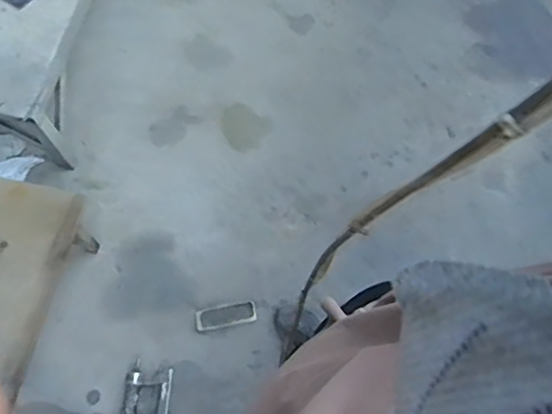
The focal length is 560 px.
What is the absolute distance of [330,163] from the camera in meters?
1.825

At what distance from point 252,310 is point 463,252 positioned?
69.8 cm

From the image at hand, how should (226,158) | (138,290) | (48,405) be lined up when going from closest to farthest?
(48,405)
(138,290)
(226,158)

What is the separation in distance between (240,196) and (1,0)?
0.864 metres

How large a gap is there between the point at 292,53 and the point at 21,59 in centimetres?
90.4

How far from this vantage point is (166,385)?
1.521 meters

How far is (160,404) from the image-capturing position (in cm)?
149.4

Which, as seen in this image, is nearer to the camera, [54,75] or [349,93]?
[54,75]

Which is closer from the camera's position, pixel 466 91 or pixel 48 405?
pixel 48 405

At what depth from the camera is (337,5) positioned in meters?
2.000

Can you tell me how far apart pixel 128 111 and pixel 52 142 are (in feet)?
1.053

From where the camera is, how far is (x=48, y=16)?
1.510m

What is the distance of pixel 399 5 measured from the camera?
2018 millimetres

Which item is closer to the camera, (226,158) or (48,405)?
(48,405)

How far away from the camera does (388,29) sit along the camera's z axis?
6.552 feet

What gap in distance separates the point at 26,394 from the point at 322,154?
1105 mm

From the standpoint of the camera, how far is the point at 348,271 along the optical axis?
67.58 inches

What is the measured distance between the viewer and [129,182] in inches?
68.41

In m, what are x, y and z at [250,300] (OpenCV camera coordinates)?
(-0.074, 0.270, 1.615)

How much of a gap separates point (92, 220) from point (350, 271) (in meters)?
0.792

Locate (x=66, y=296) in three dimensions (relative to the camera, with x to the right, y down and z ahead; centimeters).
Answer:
(-57.2, 24.5, 152.6)

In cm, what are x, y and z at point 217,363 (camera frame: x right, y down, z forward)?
(-16.6, 44.0, 157.2)

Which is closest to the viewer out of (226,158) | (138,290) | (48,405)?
(48,405)
